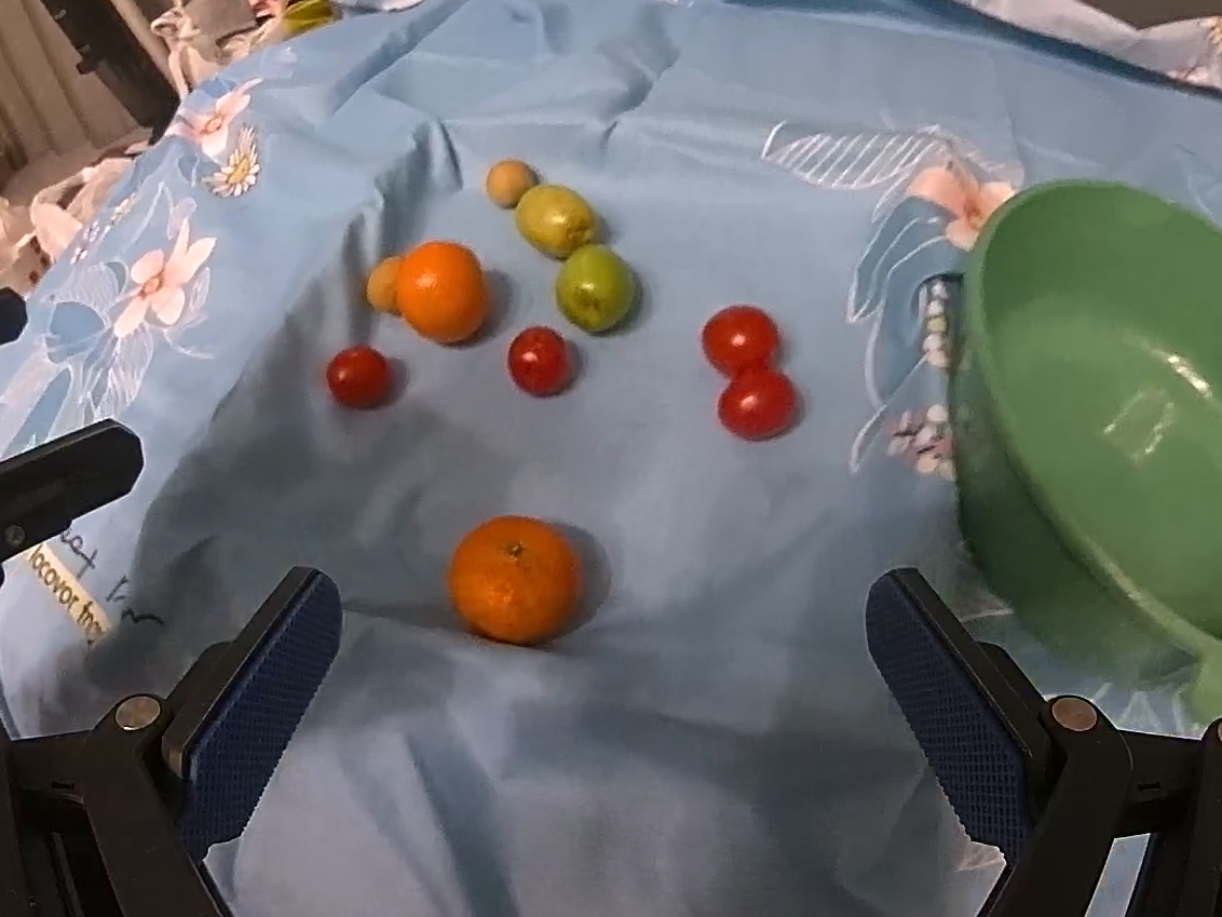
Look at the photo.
(1) Horizontal position check: is the light blue cloth @ (670, 825) right or left of the green bowl @ (1168, 470) in the image?
A: left B: right
Solution: A: left
(2) Should the light blue cloth @ (670, 825) go down or up in the frame in order to reach the green bowl @ (1168, 470)?
A: down B: up
Solution: B: up
(3) If the robot picked up the green fruit @ (593, 290) and carried it to the light blue cloth @ (670, 825), would that object end up farther from the camera or closer to it than where it started?
A: closer B: farther
Solution: A: closer
